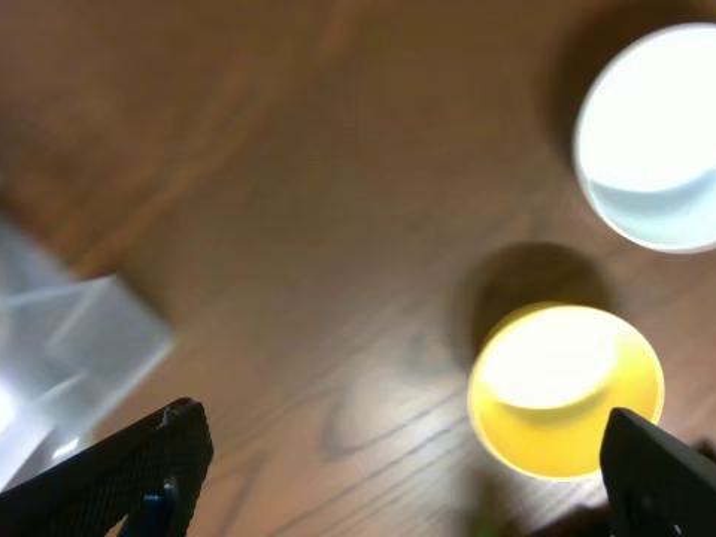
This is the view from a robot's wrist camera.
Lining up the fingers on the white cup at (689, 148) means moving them 184 mm right and 13 mm up.
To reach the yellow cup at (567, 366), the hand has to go right.
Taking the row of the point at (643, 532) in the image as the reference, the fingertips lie above it.
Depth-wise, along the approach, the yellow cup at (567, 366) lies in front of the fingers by 211 mm.
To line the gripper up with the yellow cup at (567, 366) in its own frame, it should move 118 mm right and 135 mm down.
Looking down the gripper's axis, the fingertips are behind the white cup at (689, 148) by 239 mm.
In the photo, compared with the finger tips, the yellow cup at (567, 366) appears higher.
